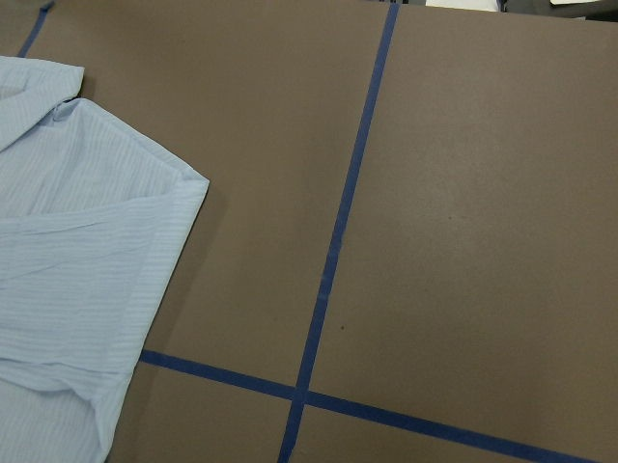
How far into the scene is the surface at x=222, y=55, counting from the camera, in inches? The surface at x=222, y=55 sits about 18.6 in away.
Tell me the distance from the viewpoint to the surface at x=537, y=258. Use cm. About 35.8 cm from the camera.
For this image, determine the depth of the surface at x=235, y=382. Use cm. About 34.9 cm.
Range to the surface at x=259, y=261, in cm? I'd estimate 38.3 cm.
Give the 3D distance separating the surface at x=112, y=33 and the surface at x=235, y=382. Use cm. That's roughly 40.7 cm.
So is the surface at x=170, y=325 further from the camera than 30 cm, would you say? yes
